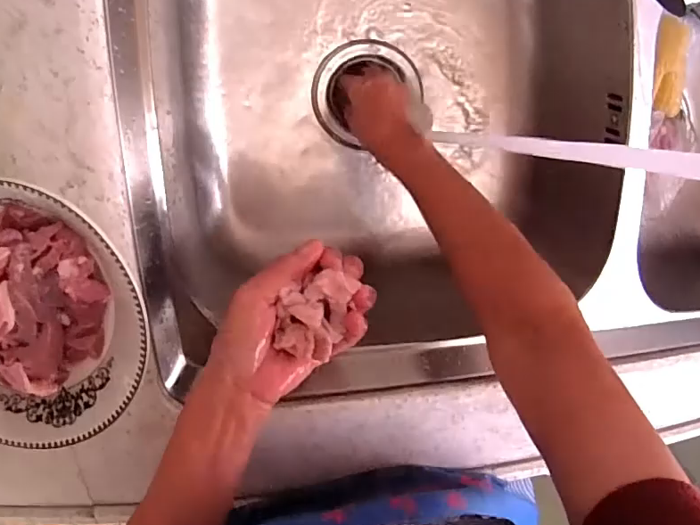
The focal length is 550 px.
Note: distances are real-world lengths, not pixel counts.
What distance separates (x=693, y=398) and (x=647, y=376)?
3.38 inches

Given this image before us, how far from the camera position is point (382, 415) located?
16.11 inches

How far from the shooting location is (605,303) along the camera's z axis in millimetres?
455

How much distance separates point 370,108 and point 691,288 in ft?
1.821

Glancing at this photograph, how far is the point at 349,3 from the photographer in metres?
0.492

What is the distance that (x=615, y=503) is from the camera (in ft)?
0.725

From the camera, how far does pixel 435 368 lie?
0.501 m

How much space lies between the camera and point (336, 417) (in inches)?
15.87

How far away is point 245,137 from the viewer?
527mm

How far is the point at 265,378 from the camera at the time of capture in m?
0.346

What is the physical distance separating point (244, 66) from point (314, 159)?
0.118 m

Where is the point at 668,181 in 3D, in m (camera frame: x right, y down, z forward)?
(0.375, -0.104, 0.564)

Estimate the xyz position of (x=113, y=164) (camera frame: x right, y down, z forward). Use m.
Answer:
(-0.139, -0.062, 0.304)

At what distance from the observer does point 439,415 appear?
0.419 meters

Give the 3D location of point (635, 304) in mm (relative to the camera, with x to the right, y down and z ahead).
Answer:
(267, 32, 461)
